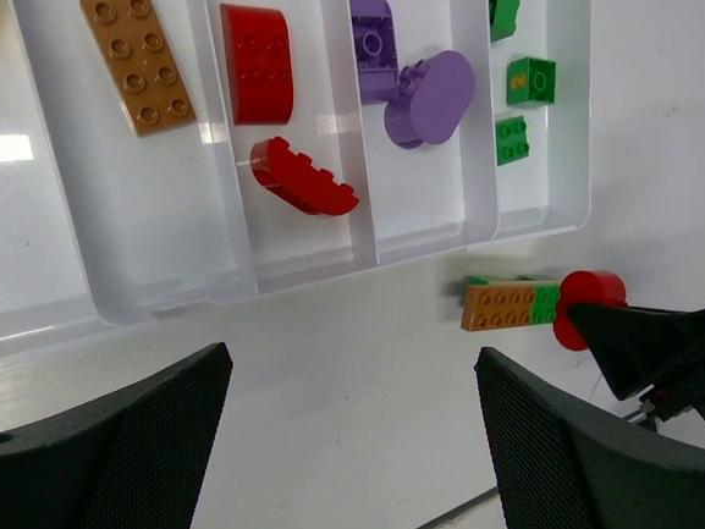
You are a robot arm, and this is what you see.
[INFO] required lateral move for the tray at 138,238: left
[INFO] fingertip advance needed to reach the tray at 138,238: 10.6 cm
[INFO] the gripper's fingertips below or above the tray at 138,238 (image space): below
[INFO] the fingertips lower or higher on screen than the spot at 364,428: higher
